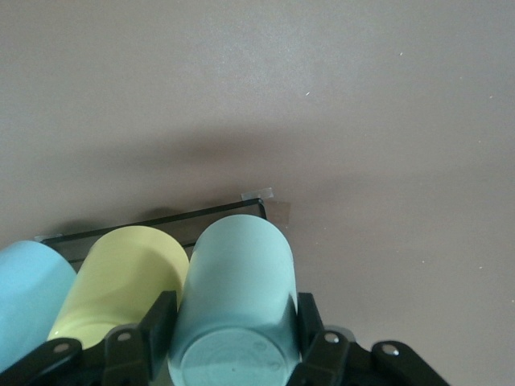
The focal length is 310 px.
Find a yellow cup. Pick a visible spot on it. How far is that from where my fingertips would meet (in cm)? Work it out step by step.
Where the fingertips would meet: at (239, 307), depth ≈ 16.4 cm
Yellow cup: at (134, 263), depth ≈ 18.6 cm
Forward = object depth - fingertip depth = 18.6 - 16.4 = 2.2 cm
Right of the fingertips ≈ -6.4 cm
Down from the fingertips ≈ -1.8 cm
Straight-line distance = √(forward² + right² + down²) = √(2.2² + (-6.4)² + (-1.8)²) = 7.0 cm
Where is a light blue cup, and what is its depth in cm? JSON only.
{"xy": [235, 334], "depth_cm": 12.0}
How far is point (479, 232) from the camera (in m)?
0.329
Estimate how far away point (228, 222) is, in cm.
19.4
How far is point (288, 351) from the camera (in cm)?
12.4
